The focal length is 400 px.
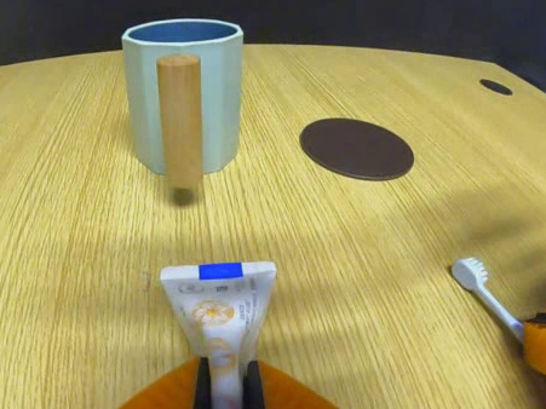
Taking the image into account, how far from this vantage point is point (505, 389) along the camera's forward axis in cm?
15.6

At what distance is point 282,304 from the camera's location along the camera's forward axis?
193mm

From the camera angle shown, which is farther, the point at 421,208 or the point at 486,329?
the point at 421,208

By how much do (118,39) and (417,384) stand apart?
0.572m

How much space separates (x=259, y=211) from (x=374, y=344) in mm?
118

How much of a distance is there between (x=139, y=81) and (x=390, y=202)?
0.627 ft

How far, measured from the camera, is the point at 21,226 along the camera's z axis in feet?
0.695

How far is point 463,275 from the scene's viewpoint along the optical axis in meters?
0.211

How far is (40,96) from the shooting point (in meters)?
0.369

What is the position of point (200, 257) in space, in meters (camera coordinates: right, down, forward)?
(-0.040, 0.034, 0.212)

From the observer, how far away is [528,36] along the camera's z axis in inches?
22.81

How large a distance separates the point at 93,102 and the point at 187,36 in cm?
17.7

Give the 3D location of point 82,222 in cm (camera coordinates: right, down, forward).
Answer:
(-11.9, 1.3, 22.2)

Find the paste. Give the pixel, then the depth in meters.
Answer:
[220, 312], 0.152 meters

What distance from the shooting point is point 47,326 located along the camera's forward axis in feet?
0.529

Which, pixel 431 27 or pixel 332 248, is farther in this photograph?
pixel 431 27

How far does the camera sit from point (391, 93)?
1.416 feet

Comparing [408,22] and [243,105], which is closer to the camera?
[243,105]
